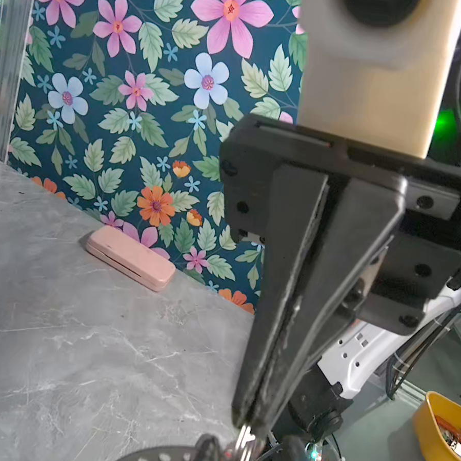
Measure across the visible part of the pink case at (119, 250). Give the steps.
Actual size: about 16.6 cm
Edges: (92, 234), (169, 281)
Size in pixels = sqrt((169 - 92)^2 + (281 - 234)^2) = 90 px
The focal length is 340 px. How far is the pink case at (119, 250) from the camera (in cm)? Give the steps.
Distance = focal length * actual size / size in pixels = 340 * 16.6 / 90 = 62.7 cm
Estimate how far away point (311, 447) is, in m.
0.520
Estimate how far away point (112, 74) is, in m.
0.679
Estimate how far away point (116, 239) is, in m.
0.667
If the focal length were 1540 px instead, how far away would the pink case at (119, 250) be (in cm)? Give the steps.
Distance = focal length * actual size / size in pixels = 1540 * 16.6 / 90 = 284.0 cm
